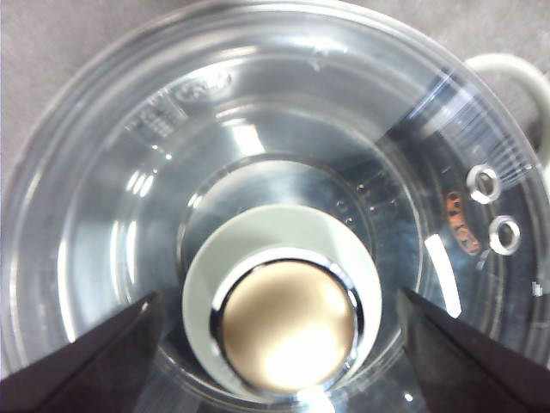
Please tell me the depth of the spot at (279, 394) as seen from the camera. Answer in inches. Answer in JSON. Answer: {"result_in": 4.4}
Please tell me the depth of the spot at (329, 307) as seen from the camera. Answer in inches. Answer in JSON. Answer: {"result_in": 4.3}
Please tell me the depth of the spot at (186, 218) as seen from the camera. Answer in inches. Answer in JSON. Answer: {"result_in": 10.1}
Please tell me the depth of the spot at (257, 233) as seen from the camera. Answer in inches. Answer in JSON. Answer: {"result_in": 4.8}
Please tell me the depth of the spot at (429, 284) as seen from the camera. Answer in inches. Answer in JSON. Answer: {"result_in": 10.0}
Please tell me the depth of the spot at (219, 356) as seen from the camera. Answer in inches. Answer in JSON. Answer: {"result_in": 4.4}
